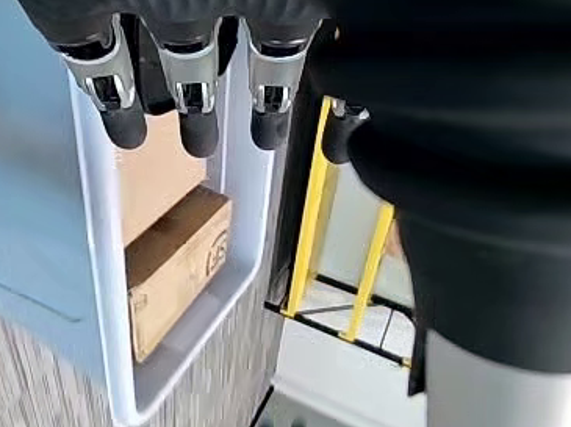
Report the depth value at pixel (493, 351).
Roughly 6.6 cm from the viewpoint.
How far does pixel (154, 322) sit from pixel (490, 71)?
Roughly 58.4 cm in a straight line.
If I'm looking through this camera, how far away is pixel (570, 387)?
Maybe 6.5 cm.
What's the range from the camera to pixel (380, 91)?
It's 6.2 cm away.
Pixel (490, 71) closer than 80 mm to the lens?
yes
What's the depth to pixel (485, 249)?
Depth: 6.1 cm.
